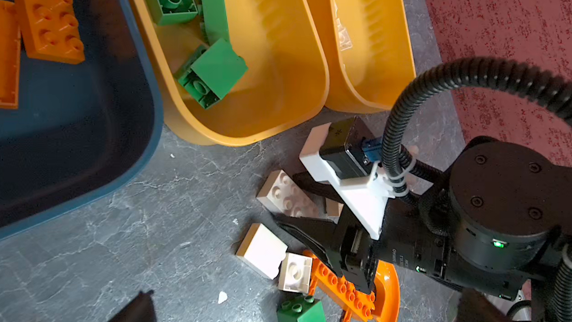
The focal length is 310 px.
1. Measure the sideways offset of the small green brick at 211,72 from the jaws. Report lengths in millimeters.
Left by 72 mm.
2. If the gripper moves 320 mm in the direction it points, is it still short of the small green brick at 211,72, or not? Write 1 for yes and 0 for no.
0
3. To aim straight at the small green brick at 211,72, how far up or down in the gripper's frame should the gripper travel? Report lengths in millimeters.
Up by 20 mm.
